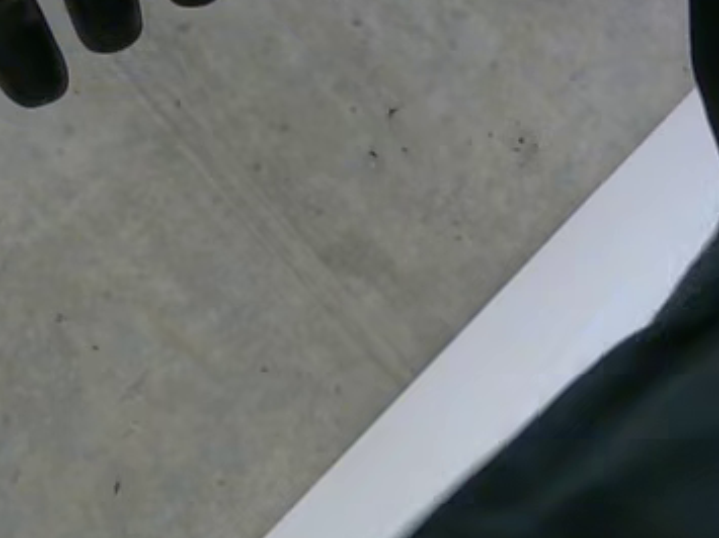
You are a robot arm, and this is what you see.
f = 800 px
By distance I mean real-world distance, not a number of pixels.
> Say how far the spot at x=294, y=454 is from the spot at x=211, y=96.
about 27.3 cm
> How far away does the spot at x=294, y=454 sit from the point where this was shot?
about 58.4 cm
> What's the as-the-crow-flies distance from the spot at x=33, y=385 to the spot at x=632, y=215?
about 43.4 cm
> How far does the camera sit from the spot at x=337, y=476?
about 56.2 cm
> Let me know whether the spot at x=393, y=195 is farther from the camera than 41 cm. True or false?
true
